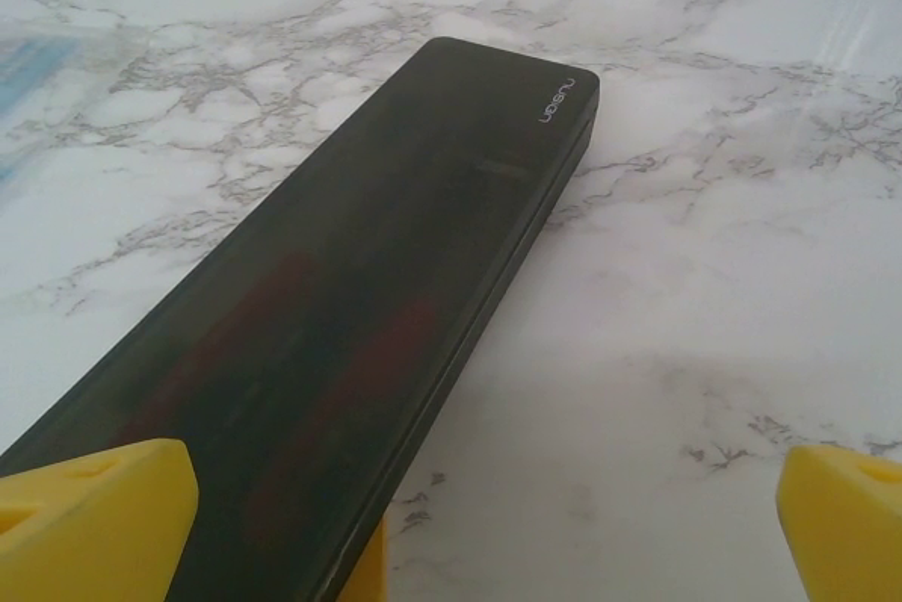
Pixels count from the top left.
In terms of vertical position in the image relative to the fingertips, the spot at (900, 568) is further down.
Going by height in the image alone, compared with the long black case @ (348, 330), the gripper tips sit lower.
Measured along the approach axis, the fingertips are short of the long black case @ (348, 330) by 0.047m.
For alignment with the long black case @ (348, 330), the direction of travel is left.
